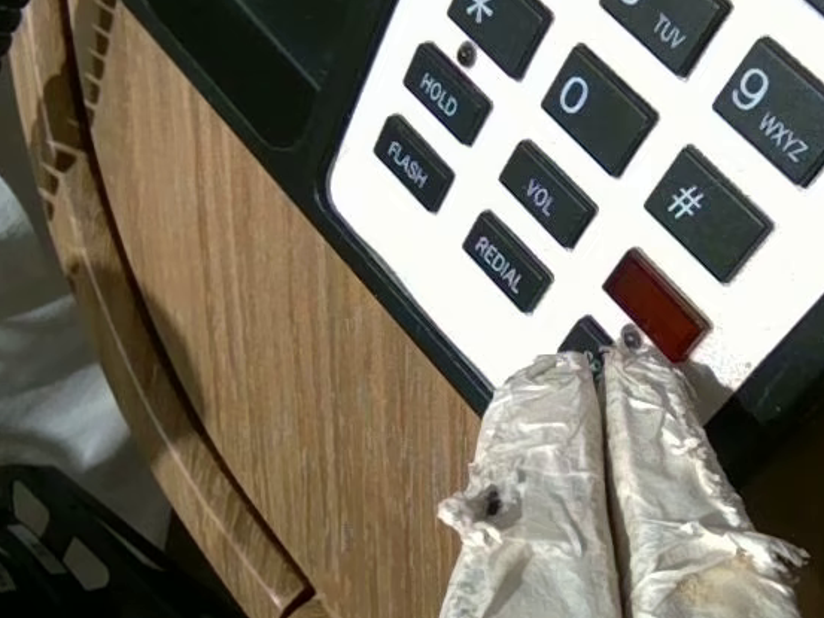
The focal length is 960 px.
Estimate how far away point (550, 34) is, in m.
0.13
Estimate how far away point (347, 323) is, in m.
0.21
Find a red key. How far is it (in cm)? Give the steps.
Location: (656, 303)
Opposite edges: (617, 266), (695, 347)
Size in the image = √((695 - 617)² + (347 - 266)²) = 112 px
Actual size ≈ 1.5 cm
Depth = focal length · actual size / size in the image = 960 · 1.5 / 112 = 12.9 cm
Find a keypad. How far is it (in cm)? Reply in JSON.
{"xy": [659, 97], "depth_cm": 11.9}
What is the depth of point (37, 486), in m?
0.49
